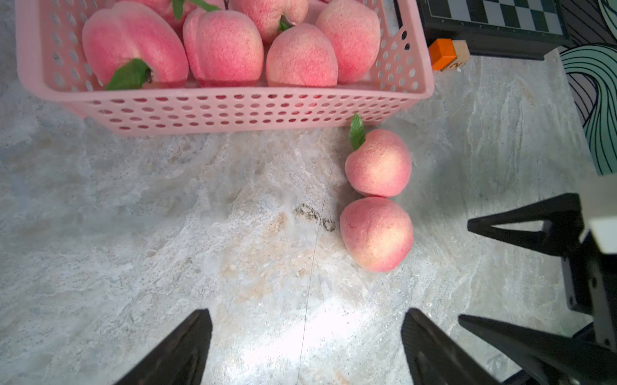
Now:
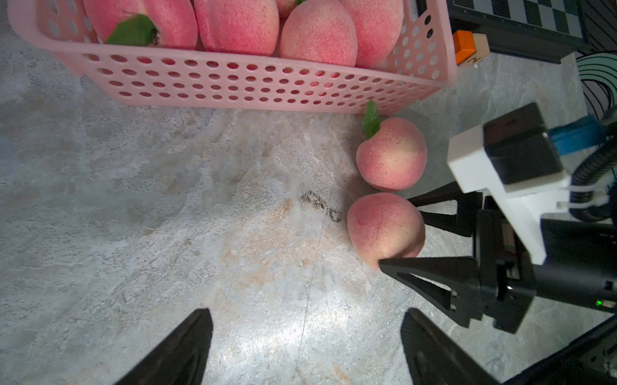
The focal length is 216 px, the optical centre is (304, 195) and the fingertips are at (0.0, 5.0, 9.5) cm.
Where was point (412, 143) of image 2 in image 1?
[395, 153]
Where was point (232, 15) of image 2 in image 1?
[219, 51]
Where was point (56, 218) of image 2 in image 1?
[66, 247]
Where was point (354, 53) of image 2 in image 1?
[335, 73]
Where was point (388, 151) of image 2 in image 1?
[373, 162]
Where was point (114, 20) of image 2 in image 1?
[112, 66]
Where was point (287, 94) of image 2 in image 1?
[275, 115]
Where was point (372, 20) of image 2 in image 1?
[350, 41]
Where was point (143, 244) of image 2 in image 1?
[147, 265]
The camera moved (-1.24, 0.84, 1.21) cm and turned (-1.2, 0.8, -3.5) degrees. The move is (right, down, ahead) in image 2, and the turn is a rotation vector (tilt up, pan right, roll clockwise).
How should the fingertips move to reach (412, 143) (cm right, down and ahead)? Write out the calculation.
In image 1: (395, 153)
Lens distortion: small
Corrected for the turn = (395, 153) rotated by (1.2, -0.8, 3.5) degrees = (394, 154)
Disparity in x = 394 - 412 = -18 px
Pixels from centre = 394 - 304 = 90 px
Depth = (focal length · move right - pixels from centre · move ahead) / disparity = (216 · (-1.24) - 90 · 1.21) / (-18) = (-267.84 - 108.9) / (-18) = -376.74 / (-18) = 20.9 cm
Right of the camera ≈ 10.4 cm
Down from the camera ≈ -4.7 cm
Offset = (right, down, depth) - fingertips = (10.4, -4.7, 20.9) - (0.0, 5.0, 9.5) = (10.4, -9.7, 11.4) cm
Would closing now pinch that exact spot? no
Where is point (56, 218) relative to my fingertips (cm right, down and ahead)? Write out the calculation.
In image 1: (66, 247)
Lens distortion: small, but non-square pixels can throw off triangulation
Estimated depth ≈ 18.0 cm
Right of the camera ≈ -20.8 cm
Down from the camera ≈ 1.8 cm
Offset = (right, down, depth) - fingertips = (-20.8, 1.8, 18.0) - (0.0, 5.0, 9.5) = (-20.8, -3.2, 8.5) cm
Would closing now pinch that exact spot? no
